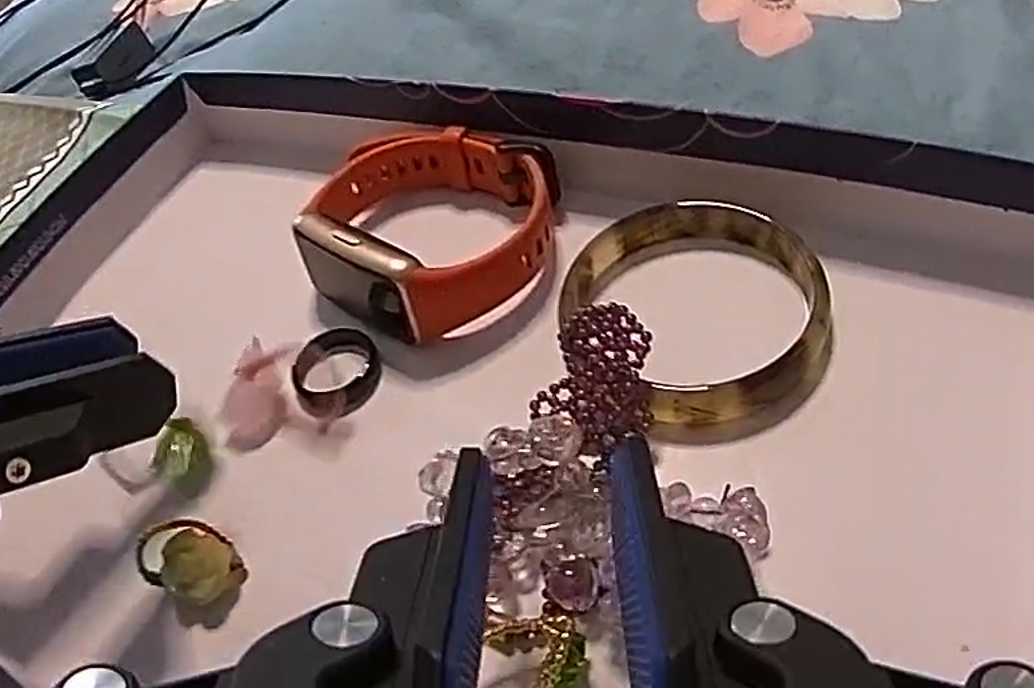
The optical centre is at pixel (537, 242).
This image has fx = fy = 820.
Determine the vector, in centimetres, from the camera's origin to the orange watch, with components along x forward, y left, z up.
[18.7, 3.8, -0.3]
